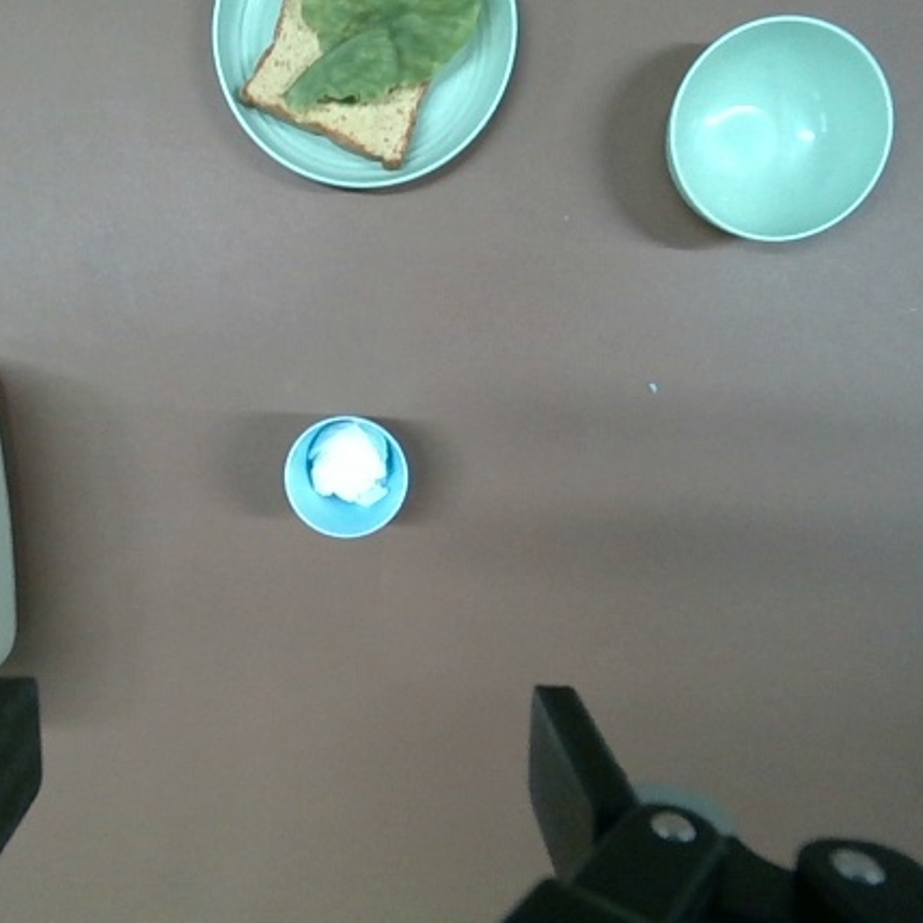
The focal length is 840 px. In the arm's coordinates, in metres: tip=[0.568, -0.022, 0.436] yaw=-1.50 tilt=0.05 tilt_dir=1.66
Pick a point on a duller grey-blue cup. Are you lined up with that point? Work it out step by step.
Duller grey-blue cup: at (346, 479)
Where the gripper would land: (352, 453)
Gap right in the picture ≈ -0.004 m
Gap up in the picture ≈ -0.018 m
Picture right, in the arm's axes = (cos(yaw), sin(yaw)) = (cos(-1.50), sin(-1.50)) = (0.071, -0.997)
Picture up, in the arm's axes = (-sin(yaw), cos(yaw)) = (0.997, 0.071)
Move = gap right × picture right + gap up × picture up = -0.004 × (0.071, -0.997) + (-0.018) × (0.997, 0.071) = (-0.018, 0.003) m
Goal = tip + move = (0.568, -0.022) + (-0.018, 0.003) = (0.550, -0.019) m
Distance to move = √((-0.018)² + 0.003²) = 0.018 m
Lined up (within 0.02 m)? 0.018 < 0.02, so yes
